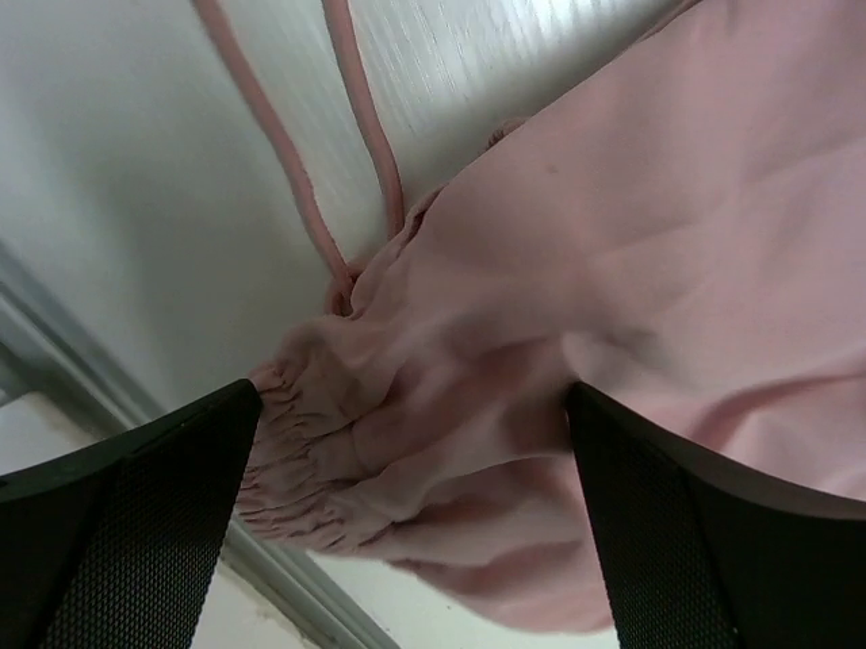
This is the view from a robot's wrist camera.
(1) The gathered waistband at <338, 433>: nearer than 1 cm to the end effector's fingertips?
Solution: no
